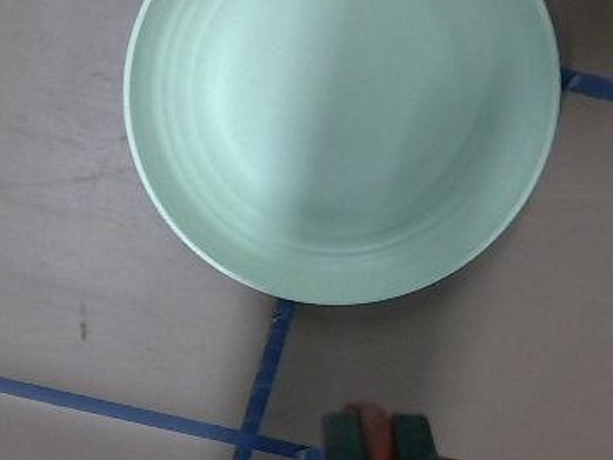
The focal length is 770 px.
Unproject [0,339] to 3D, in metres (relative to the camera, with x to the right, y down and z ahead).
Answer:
(-0.167, 0.060, 0.428)

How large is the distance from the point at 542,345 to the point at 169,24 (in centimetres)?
25.8

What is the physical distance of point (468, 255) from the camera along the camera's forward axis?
0.38 meters

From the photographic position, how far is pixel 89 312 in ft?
1.38

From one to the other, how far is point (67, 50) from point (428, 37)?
174 mm

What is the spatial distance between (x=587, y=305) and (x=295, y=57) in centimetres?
20.4

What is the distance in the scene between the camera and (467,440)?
445mm

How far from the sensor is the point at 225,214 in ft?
1.27

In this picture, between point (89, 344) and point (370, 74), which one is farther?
point (89, 344)

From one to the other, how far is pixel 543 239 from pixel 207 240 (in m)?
0.17

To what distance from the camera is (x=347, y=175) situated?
1.270 feet

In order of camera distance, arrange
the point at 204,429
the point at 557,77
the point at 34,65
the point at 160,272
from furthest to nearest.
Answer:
the point at 204,429 > the point at 160,272 > the point at 34,65 > the point at 557,77

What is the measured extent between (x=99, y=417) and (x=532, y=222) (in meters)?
0.26

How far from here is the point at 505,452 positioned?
1.468ft

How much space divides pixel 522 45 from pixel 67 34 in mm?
215

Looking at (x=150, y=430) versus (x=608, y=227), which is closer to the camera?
(x=608, y=227)

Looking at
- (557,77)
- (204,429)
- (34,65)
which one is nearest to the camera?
(557,77)

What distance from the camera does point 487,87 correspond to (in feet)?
1.21

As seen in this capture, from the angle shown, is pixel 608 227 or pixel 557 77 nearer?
pixel 557 77

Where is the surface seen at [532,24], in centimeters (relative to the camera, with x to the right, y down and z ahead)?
(10.2, -9.3, 34.3)

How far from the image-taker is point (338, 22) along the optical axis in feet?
1.18

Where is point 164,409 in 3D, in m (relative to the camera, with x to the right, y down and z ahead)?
(-0.080, 0.101, 0.442)

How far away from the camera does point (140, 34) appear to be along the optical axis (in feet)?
1.14
